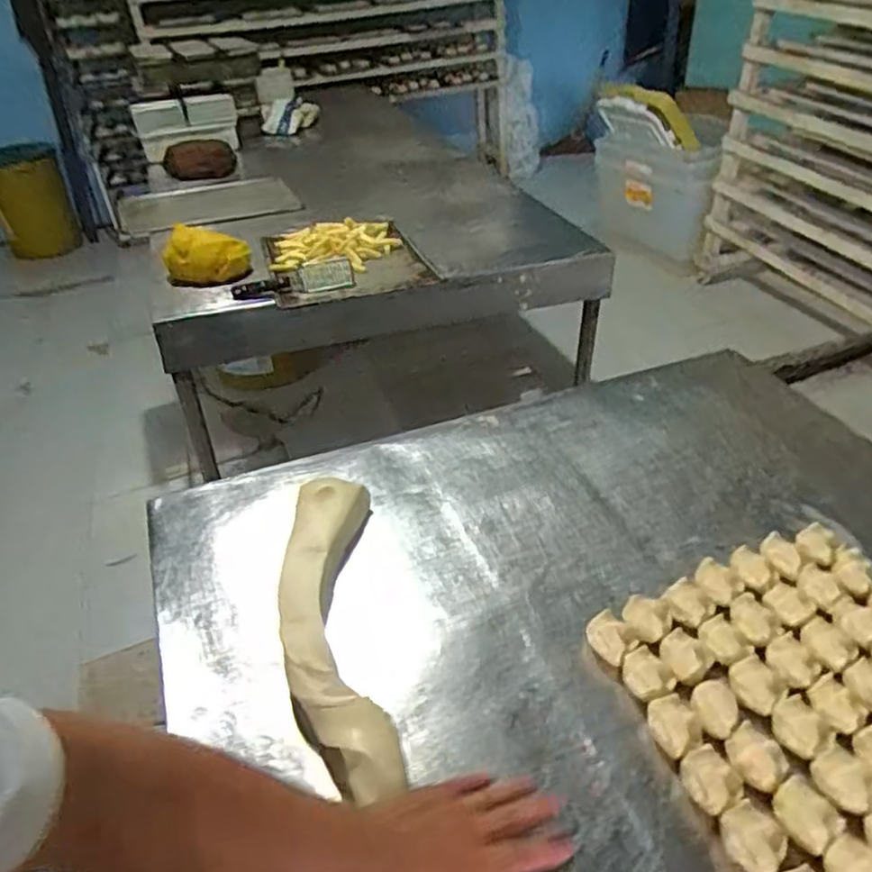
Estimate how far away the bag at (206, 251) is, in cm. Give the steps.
Edges: (161, 253), (251, 262)
Physical span: about 18.9 cm
Apparent span = sqrt((251 - 161)^2 + (262 - 253)^2) = 90 px
Focal length: about 690 px
Distance from the camera = focal length * physical span / apparent span = 690 * 18.9 / 90 = 144.9 cm
